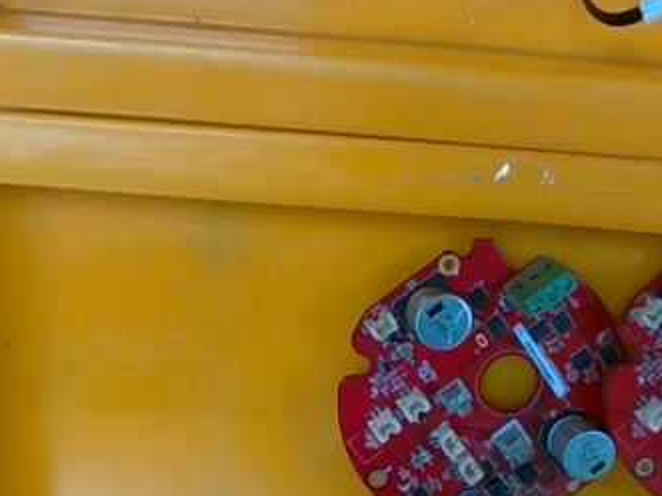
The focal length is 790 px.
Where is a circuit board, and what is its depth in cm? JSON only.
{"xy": [425, 437], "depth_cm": 24.3}
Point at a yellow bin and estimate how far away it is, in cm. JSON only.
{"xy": [145, 107], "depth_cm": 16.1}
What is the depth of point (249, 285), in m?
0.240
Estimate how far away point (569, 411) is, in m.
0.246
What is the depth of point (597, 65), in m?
0.211
